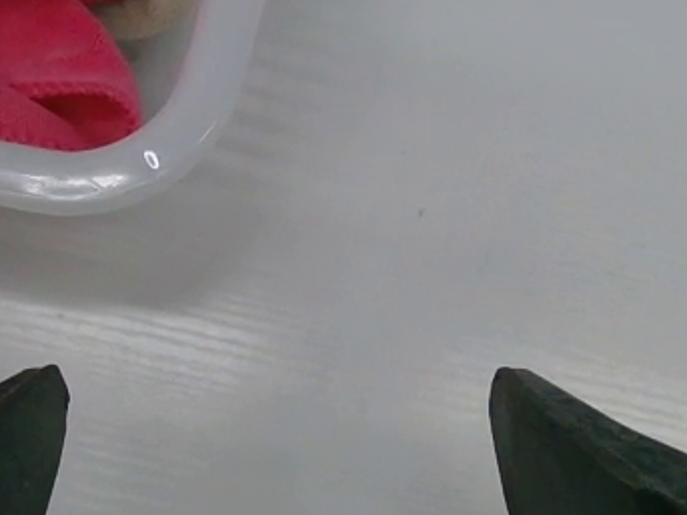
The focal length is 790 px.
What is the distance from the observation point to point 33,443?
0.427 ft

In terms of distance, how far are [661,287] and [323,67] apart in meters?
0.145

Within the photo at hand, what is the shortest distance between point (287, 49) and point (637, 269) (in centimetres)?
14.9

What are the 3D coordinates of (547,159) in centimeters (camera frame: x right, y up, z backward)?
(7.4, 3.5, -29.0)

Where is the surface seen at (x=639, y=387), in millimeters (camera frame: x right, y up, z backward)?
(104, -46, -277)

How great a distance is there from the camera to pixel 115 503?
0.250 meters

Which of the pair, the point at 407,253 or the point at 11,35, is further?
the point at 407,253

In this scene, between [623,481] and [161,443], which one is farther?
[161,443]

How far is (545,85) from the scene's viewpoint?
0.296 meters

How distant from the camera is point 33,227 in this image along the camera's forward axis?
0.265 m

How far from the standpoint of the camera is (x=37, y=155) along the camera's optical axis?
16.6 centimetres

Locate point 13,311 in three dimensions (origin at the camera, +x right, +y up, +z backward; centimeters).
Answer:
(-11.2, -1.8, -25.9)

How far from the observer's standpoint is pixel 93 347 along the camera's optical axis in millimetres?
259

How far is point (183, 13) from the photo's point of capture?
0.807 feet

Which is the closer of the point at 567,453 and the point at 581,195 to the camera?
the point at 567,453

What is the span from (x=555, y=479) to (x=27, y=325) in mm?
199

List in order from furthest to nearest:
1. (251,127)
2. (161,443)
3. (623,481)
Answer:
(251,127) > (161,443) > (623,481)

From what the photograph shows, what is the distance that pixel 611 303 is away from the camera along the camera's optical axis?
0.282 meters

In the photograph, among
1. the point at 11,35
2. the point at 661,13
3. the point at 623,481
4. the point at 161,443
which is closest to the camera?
the point at 623,481

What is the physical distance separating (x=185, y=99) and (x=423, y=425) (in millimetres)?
145

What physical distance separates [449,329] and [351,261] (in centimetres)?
4.1

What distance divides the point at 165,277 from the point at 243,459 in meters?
0.067

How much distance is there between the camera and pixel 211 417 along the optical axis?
259mm
